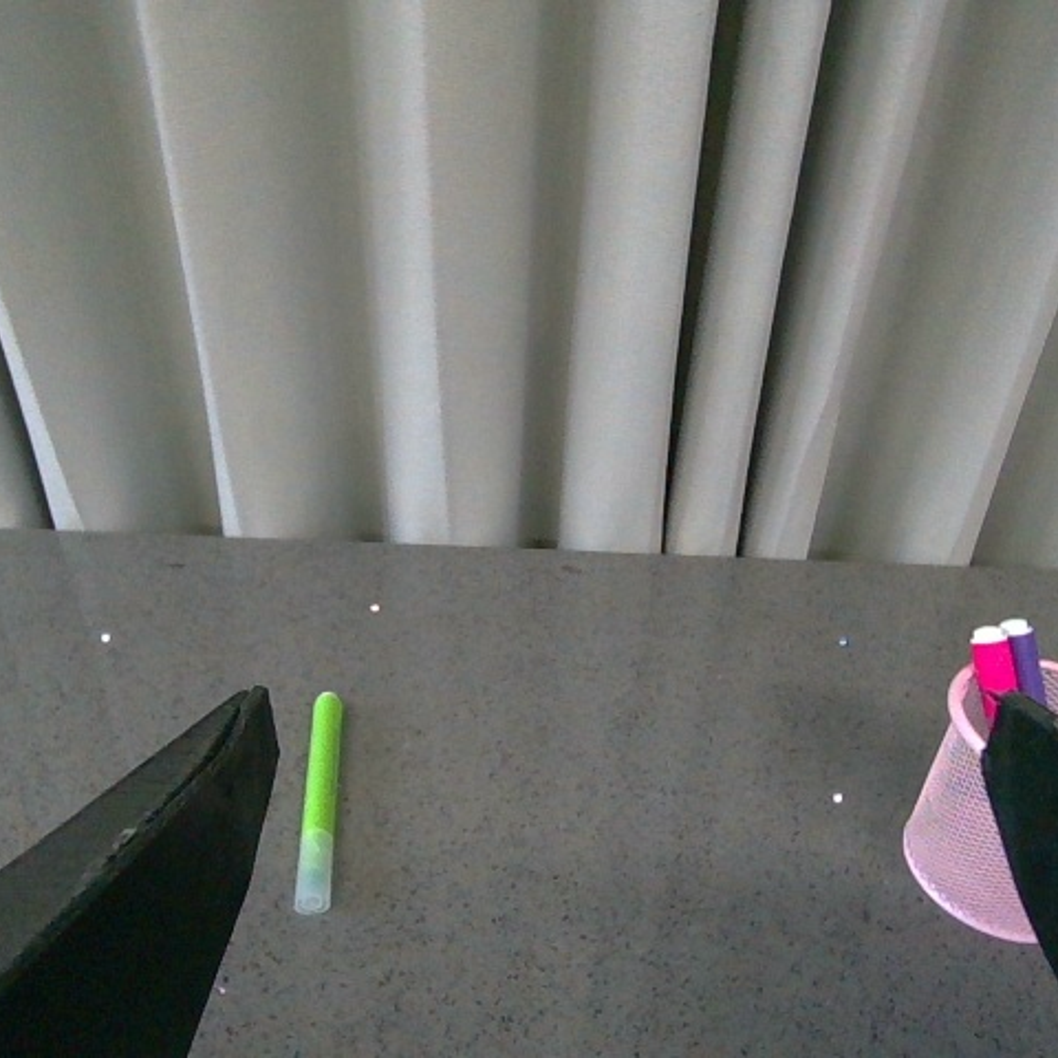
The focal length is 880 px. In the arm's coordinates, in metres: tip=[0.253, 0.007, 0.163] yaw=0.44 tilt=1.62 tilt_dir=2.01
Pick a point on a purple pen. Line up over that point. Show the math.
Purple pen: pixel (1019, 633)
Where the gripper would land: below the picture
Error right in the picture ≈ 0.200 m
Error up in the picture ≈ 0.233 m
Picture right, in the arm's axes = (cos(yaw), sin(yaw)) = (cos(0.44), sin(0.44)) = (0.905, 0.426)
Picture up, in the arm's axes = (-sin(yaw), cos(yaw)) = (-0.426, 0.905)
Move = error right · picture right + error up · picture up = 0.200 · (0.905, 0.426) + 0.233 · (-0.426, 0.905) = (0.082, 0.296) m
New position = tip + move = (0.253, 0.007) + (0.082, 0.296) = (0.335, 0.303) m
Distance to move = √(0.082² + 0.296²) = 0.307 m
Lined up before the move (within 0.02 m)? 0.307 ≥ 0.02, so no
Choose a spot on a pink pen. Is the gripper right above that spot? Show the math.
Pink pen: pixel (995, 671)
Where the gripper would land: below the picture
Error right in the picture ≈ 0.191 m
Error up in the picture ≈ 0.228 m
Picture right, in the arm's axes = (cos(yaw), sin(yaw)) = (cos(0.44), sin(0.44)) = (0.905, 0.426)
Picture up, in the arm's axes = (-sin(yaw), cos(yaw)) = (-0.426, 0.905)
Move = error right · picture right + error up · picture up = 0.191 · (0.905, 0.426) + 0.228 · (-0.426, 0.905) = (0.076, 0.288) m
New position = tip + move = (0.253, 0.007) + (0.076, 0.288) = (0.329, 0.295) m
Distance to move = √(0.076² + 0.288²) = 0.298 m
Lined up (within 0.02 m)? 0.298 ≥ 0.02, so no
